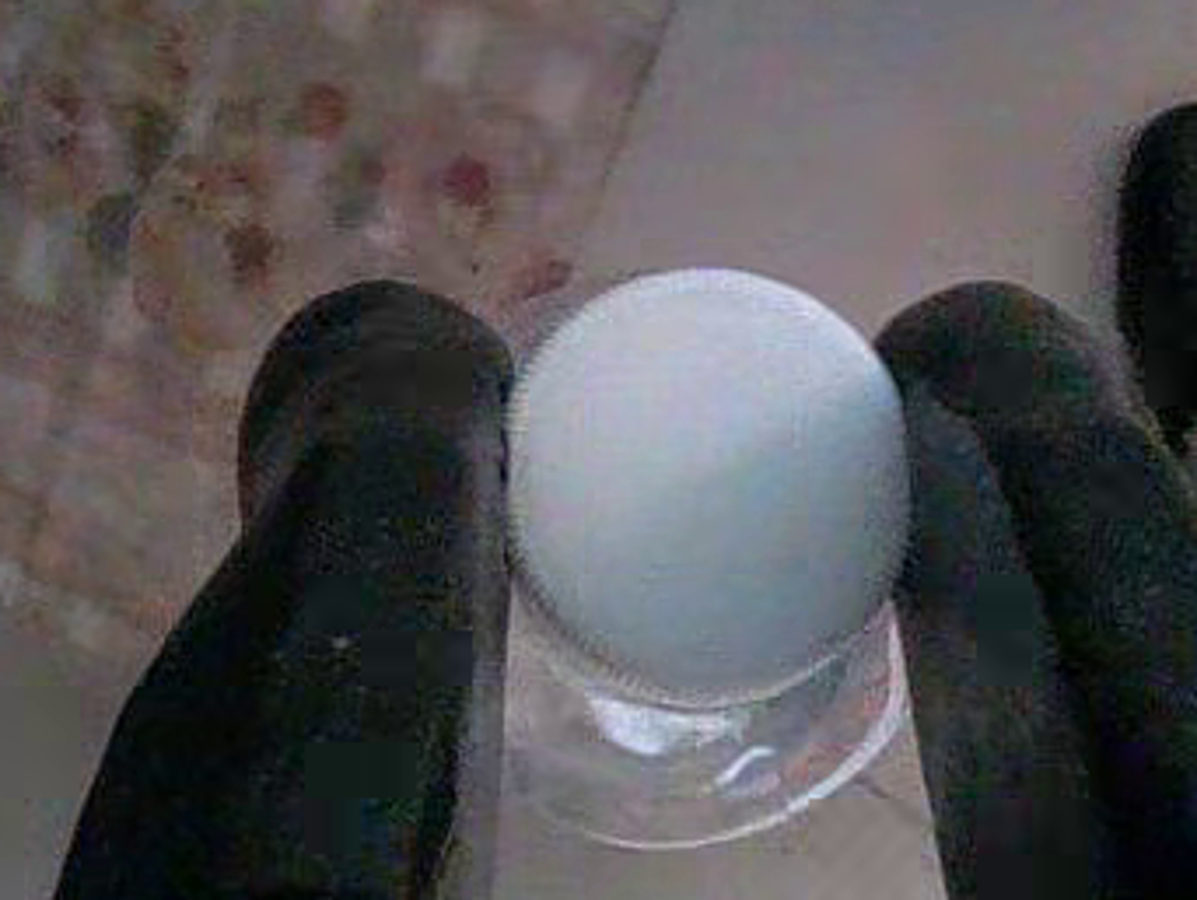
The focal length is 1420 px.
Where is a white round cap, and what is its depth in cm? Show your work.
Position in the image: (705, 432)
Endpoints: (690, 270), (725, 700)
Apparent size = √((725 - 690)² + (700 - 270)²) = 431 px
Physical size ≈ 2.7 cm
Distance from the camera = focal length · physical size / apparent size = 1420 · 2.7 / 431 = 8.9 cm
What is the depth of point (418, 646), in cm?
6.3
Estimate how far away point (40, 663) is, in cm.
74.3
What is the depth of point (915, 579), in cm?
8.7
